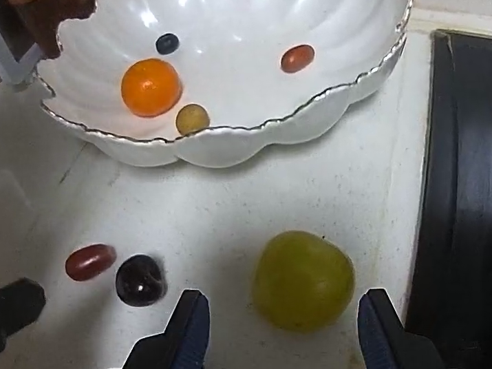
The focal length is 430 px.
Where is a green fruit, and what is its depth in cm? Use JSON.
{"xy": [302, 276], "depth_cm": 17.6}
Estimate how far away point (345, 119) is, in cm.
29.2
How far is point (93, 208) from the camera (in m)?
0.274
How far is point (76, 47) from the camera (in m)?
0.315
